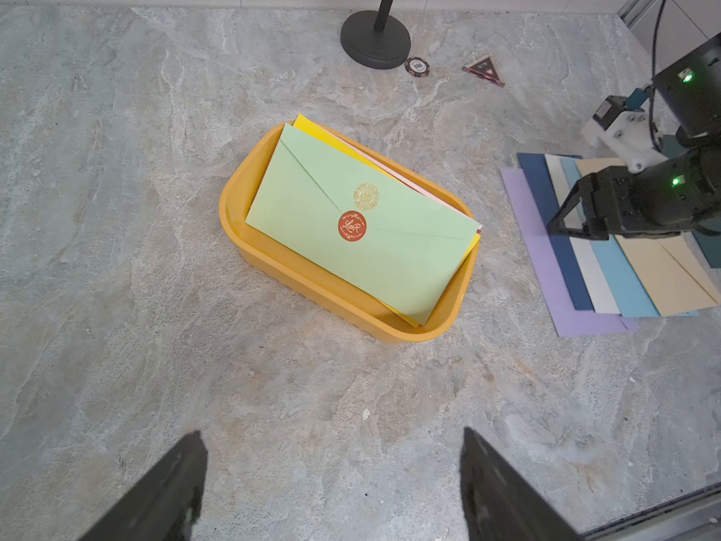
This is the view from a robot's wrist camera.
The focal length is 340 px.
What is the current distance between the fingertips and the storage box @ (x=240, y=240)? About 23.5 cm.
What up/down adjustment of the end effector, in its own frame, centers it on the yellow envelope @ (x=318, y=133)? 2.7 cm up.
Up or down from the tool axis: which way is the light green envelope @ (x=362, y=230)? Down.
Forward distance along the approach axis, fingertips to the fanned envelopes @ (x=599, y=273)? About 29.1 cm.
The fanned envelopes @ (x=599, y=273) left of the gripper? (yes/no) No.
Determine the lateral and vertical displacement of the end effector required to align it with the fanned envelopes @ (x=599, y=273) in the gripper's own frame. 31.9 cm right / 12.5 cm down.
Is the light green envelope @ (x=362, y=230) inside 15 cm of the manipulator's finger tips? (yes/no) No.
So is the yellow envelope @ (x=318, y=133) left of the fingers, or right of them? Left.
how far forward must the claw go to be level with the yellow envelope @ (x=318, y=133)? About 29.5 cm.
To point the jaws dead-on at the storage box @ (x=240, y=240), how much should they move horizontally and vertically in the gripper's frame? 8.5 cm left / 4.7 cm down.
